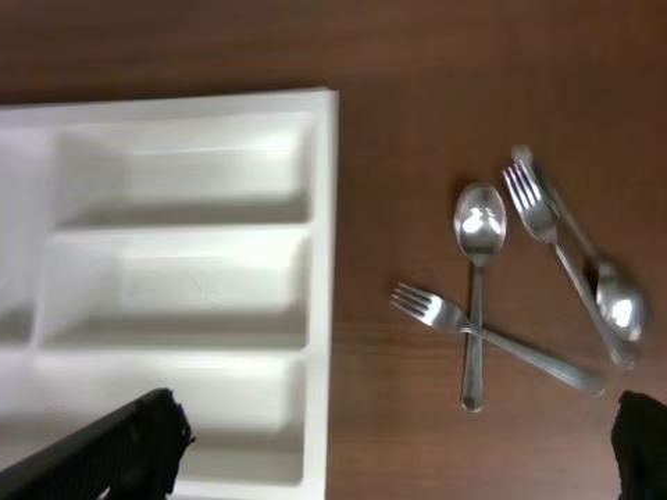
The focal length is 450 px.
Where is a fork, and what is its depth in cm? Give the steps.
Position in the image: (435, 311)
Edges: (394, 291), (602, 392)
Apparent size = sqrt((602 - 394)^2 + (392 - 291)^2) = 231 px
Real size: about 19.4 cm
Distance = focal length * real size / apparent size = 450 * 19.4 / 231 = 37.8 cm
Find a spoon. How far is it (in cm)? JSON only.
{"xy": [478, 220], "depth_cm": 39.9}
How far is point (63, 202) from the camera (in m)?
0.417
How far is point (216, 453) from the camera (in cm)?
39.6
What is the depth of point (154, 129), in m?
0.420
